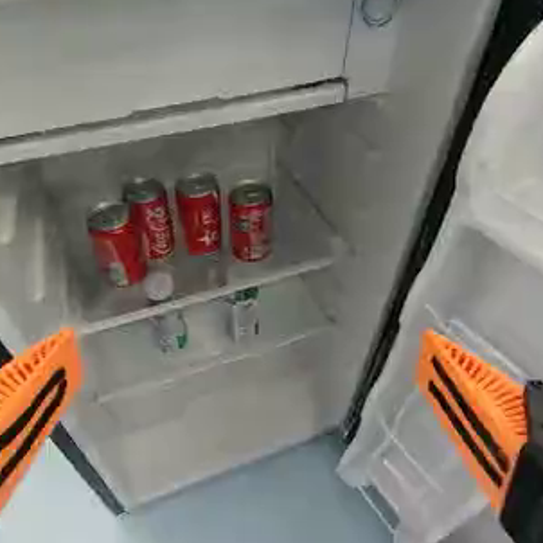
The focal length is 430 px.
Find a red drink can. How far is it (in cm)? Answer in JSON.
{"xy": [198, 193], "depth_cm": 54.1}
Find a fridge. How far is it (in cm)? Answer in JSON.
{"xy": [516, 115], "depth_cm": 29.0}
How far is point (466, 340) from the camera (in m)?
0.386
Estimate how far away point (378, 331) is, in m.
0.609
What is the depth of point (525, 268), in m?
0.334
